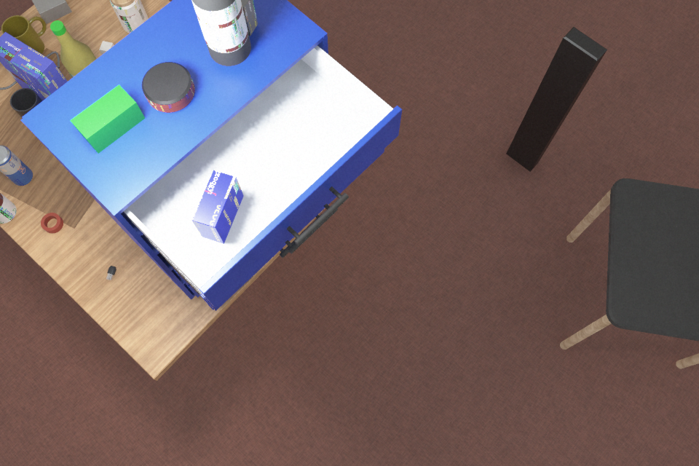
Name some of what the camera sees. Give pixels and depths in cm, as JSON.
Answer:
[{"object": "block", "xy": [108, 119], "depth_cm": 109.0}, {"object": "mug", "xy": [25, 31], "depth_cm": 176.9}]

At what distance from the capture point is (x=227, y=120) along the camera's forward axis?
3.793 ft

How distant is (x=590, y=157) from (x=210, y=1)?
70.71 inches

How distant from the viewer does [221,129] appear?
4.154 feet

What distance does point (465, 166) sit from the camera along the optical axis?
2.430 m

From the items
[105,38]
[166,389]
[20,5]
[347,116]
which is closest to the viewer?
[347,116]

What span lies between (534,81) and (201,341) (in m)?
1.564

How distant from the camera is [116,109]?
1096 millimetres

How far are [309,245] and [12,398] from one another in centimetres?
108.5

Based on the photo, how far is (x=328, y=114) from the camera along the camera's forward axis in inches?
50.27

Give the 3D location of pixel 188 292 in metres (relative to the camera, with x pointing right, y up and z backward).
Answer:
(-0.380, -0.141, -1.576)

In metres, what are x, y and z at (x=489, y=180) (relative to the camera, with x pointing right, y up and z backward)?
(0.508, 0.191, -2.411)

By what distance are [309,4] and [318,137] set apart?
1.594m

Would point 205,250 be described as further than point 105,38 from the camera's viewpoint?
No

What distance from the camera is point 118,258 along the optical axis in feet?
5.439

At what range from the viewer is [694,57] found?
258.7 cm

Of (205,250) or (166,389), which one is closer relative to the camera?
(205,250)

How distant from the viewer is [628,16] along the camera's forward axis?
104.44 inches
